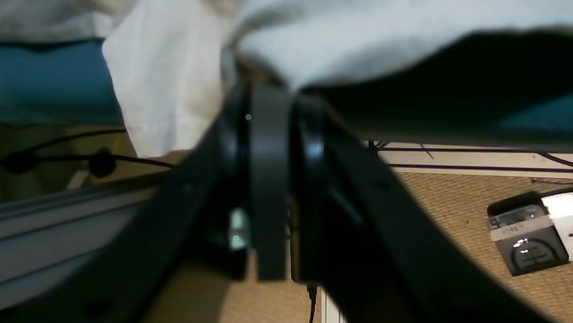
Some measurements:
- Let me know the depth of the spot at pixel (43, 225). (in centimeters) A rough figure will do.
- Roughly 35 centimeters.
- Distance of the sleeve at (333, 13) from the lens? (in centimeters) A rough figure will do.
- Close to 12 centimeters.
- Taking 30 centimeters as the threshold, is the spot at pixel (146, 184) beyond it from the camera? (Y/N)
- Y
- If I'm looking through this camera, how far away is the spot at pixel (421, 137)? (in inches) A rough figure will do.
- The depth is 7 inches.
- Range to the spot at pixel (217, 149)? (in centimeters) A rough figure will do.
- That's 9 centimeters.
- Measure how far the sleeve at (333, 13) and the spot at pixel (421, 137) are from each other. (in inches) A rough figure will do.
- 3 inches
